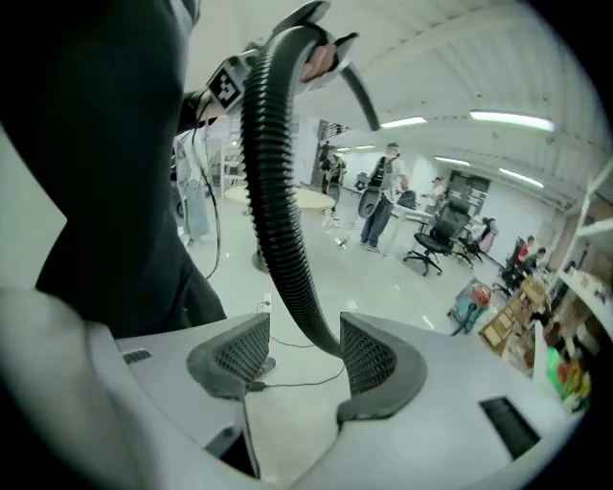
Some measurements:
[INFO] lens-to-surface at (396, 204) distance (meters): 1.96
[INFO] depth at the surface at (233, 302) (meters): 1.09
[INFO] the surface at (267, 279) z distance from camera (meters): 1.38
